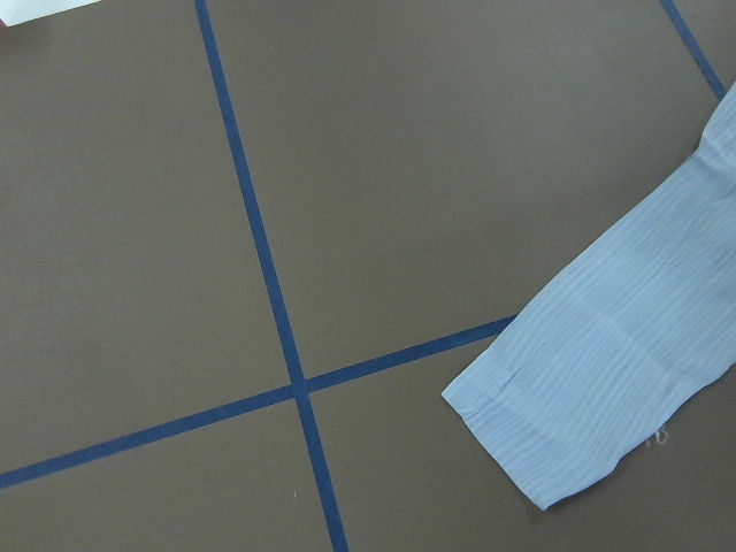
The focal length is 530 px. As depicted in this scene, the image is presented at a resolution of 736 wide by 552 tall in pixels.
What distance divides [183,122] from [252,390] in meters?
0.23

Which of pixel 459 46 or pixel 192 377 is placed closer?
pixel 192 377

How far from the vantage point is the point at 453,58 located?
18.29 inches

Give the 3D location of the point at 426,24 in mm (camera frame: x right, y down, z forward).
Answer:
(51, -227, 476)

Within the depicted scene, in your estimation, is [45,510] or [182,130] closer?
[45,510]

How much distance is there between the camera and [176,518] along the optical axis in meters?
0.36

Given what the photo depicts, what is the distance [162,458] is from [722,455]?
38.7 centimetres

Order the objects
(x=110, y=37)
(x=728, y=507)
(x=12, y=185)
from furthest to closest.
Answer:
(x=110, y=37)
(x=12, y=185)
(x=728, y=507)

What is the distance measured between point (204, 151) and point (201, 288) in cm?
11.8

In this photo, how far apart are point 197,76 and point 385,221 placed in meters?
0.21

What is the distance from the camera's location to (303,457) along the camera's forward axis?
37.1 cm

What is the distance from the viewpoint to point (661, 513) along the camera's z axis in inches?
13.98

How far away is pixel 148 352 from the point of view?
39.5cm

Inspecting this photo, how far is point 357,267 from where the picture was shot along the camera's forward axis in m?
0.41

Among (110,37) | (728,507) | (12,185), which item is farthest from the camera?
(110,37)

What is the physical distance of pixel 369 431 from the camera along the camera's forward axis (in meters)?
0.38

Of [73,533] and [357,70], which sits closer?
[73,533]

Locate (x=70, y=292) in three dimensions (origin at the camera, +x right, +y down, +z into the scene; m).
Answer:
(-0.228, 0.010, 0.410)

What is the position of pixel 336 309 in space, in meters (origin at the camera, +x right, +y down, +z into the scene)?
(-0.024, 0.023, 0.401)

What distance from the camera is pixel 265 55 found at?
0.47m

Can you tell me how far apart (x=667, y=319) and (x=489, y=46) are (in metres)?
0.27

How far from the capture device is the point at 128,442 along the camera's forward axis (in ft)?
1.24

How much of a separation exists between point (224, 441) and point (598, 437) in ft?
0.85
